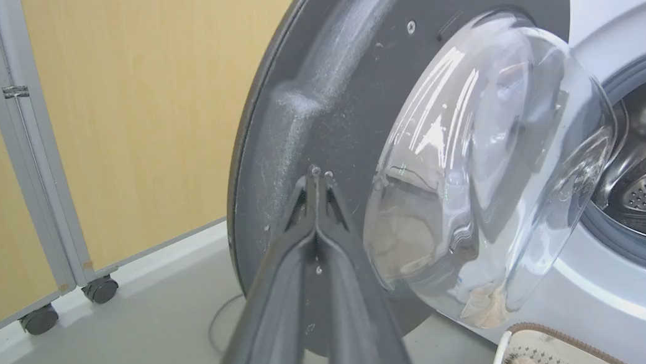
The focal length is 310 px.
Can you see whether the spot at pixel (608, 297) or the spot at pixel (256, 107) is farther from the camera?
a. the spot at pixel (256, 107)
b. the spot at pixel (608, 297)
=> b
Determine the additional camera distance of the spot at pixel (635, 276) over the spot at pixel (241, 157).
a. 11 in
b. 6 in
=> a
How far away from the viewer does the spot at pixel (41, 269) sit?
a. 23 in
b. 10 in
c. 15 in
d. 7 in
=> a
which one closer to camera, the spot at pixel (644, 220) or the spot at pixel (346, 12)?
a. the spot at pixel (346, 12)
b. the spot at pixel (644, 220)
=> a
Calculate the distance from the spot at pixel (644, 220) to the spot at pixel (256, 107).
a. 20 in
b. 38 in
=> b
